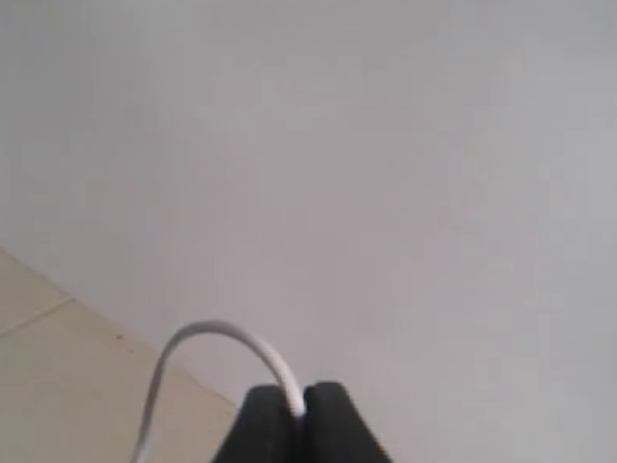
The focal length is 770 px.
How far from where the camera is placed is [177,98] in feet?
2.566

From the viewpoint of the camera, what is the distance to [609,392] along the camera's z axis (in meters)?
0.592

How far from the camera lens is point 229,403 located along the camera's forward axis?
3.097 ft

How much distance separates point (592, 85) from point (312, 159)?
0.260 m

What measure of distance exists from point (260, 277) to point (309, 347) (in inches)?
3.46

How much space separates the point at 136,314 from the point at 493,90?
0.614 m

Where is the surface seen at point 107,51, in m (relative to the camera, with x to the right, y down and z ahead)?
(-0.215, -0.193, 0.825)

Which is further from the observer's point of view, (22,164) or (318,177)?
(22,164)

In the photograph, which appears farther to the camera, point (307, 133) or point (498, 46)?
point (307, 133)

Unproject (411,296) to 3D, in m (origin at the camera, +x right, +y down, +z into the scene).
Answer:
(0.090, 0.057, 0.683)

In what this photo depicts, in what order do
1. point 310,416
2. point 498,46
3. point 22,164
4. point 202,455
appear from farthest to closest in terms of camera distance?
point 22,164
point 202,455
point 498,46
point 310,416

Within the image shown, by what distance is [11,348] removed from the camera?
1020mm

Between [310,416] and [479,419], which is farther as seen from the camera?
[479,419]

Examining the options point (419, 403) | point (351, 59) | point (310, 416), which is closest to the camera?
point (310, 416)

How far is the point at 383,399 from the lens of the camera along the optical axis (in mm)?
760

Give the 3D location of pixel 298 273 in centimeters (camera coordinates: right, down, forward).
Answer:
(-1.0, 4.1, 76.8)

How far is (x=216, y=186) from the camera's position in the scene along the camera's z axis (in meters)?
0.797

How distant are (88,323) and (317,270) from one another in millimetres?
456

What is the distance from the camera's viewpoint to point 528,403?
647 millimetres

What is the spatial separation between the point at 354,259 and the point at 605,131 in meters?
0.262

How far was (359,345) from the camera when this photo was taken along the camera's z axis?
0.751 metres

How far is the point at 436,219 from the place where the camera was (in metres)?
0.632

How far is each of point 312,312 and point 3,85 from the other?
0.527 metres
